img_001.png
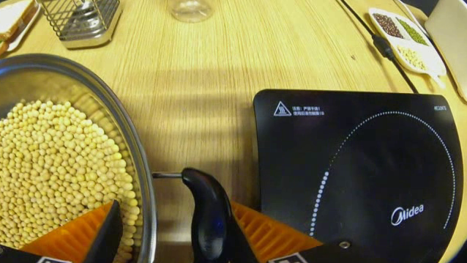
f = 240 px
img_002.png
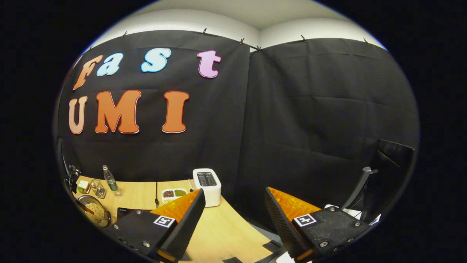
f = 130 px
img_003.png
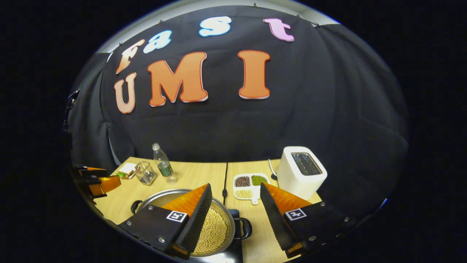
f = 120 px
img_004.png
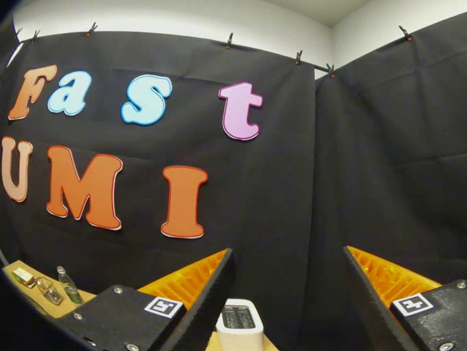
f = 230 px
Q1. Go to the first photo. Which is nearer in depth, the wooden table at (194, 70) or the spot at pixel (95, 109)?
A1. The spot at pixel (95, 109)

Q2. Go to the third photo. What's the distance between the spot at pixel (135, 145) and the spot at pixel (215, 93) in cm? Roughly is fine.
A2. 69 centimetres

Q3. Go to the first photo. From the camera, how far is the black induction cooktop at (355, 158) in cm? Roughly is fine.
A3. 16 centimetres

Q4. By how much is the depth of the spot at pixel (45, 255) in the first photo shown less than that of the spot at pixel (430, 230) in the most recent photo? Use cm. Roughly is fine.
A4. 33 centimetres

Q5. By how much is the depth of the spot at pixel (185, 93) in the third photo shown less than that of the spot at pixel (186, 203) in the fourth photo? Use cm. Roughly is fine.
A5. 29 centimetres

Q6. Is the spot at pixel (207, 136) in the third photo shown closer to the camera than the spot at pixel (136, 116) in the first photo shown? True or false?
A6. False

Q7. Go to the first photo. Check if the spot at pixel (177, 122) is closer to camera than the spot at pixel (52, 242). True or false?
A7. False

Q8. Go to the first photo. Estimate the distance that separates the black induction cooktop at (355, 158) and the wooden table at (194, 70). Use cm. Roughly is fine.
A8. 17 centimetres

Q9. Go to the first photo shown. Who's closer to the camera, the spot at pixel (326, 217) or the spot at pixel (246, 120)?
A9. The spot at pixel (326, 217)

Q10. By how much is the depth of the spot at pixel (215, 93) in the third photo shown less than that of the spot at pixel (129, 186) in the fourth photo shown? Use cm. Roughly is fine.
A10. 23 centimetres

